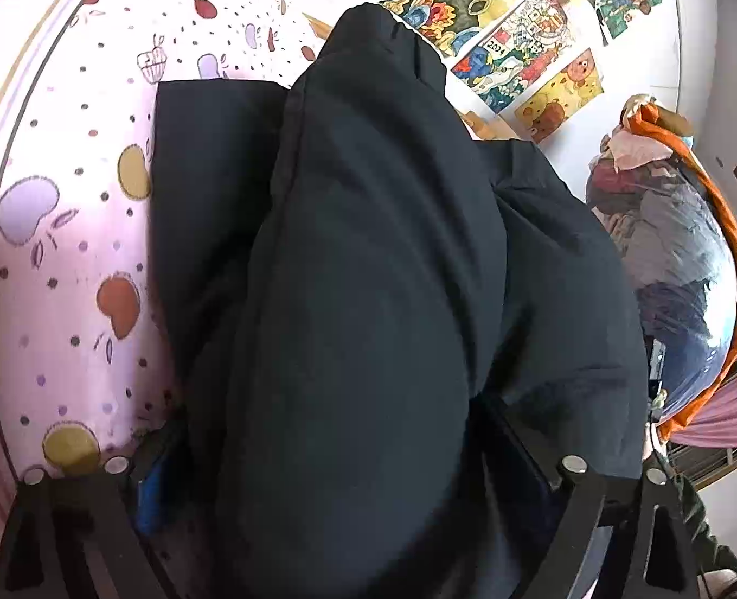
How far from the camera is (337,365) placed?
2.59 inches

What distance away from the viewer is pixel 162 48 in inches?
3.51

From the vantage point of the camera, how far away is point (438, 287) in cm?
8.6

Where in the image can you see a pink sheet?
[51,262]

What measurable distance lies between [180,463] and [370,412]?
0.052m

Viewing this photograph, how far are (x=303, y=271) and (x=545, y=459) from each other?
73 mm

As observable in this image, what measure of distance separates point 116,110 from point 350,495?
0.429 feet

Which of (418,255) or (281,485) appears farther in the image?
(418,255)

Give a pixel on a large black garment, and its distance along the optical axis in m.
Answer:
(350,262), 0.072 m

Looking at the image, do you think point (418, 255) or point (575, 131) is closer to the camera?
point (418, 255)

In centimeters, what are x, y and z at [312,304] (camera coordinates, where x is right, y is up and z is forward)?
(-1.2, -0.1, 6.8)

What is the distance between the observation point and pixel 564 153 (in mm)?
1081

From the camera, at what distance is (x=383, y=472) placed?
65 millimetres

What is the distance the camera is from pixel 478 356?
0.307ft

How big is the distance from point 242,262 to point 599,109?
138.2 cm

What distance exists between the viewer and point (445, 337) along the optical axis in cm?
8.5

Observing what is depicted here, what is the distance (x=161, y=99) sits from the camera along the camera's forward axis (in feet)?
0.299

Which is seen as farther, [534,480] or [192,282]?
[192,282]

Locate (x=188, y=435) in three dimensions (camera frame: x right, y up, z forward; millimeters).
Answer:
(-47, -36, 74)
